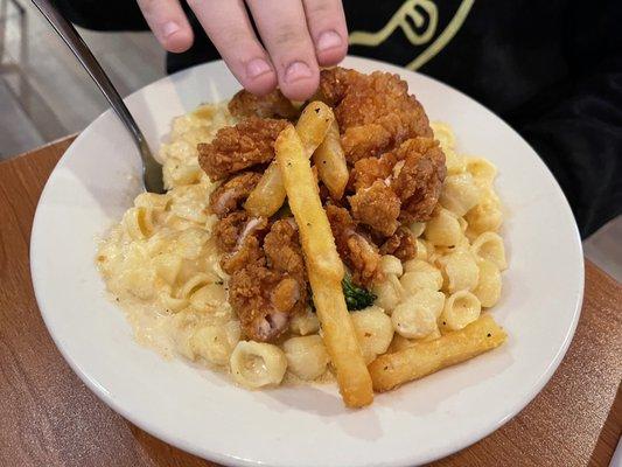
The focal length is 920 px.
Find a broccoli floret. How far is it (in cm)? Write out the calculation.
Location: (356, 295)
Edge pixels: (341, 281), (368, 306)
Apparent size = √((368 - 341)² + (306 - 281)²) = 37 px
True size ≈ 1.7 cm
Distance = focal length × true size / apparent size = 920 × 1.7 / 37 = 42.3 cm
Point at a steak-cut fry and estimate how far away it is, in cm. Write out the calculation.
Location: (323, 269)
Edge pixels: (286, 129), (358, 406)
Apparent size = √((358 - 286)² + (406 - 129)²) = 286 px
True size ≈ 12.7 cm
Distance = focal length × true size / apparent size = 920 × 12.7 / 286 = 40.9 cm
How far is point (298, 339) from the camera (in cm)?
43.0
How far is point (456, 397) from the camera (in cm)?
41.2
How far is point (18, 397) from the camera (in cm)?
45.2
